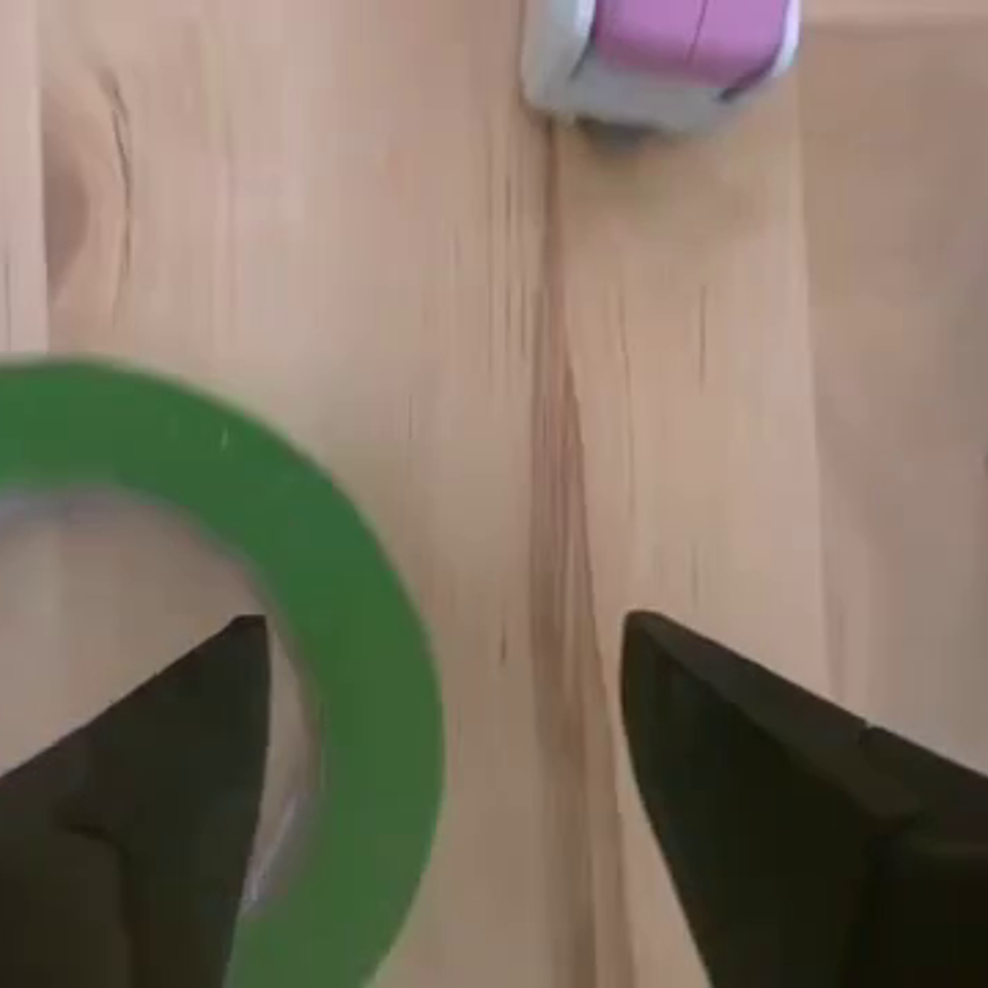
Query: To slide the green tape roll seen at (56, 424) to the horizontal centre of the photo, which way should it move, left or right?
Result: Right
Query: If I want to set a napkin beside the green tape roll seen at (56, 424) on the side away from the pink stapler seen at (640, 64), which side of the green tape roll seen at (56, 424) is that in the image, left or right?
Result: Left
